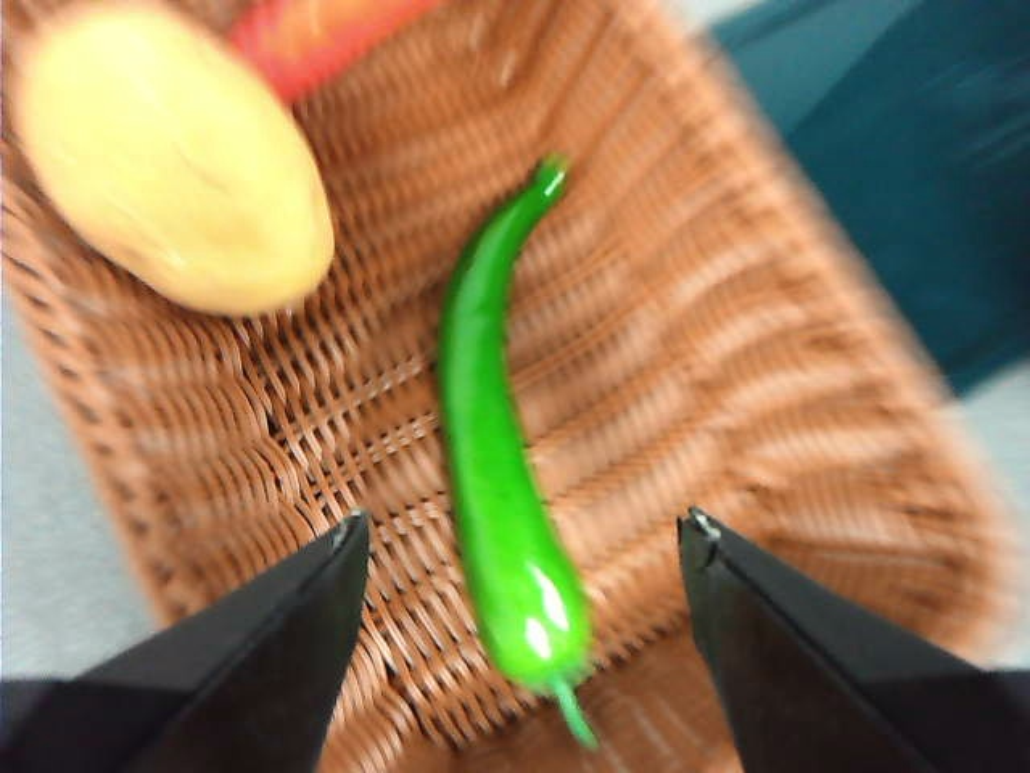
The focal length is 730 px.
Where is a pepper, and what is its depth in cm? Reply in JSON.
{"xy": [494, 469], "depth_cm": 21.3}
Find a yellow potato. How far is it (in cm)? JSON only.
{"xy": [169, 163], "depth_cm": 18.8}
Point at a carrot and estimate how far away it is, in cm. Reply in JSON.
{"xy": [313, 28], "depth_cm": 23.1}
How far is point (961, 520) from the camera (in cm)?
19.3
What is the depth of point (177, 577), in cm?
17.7
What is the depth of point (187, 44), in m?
0.198
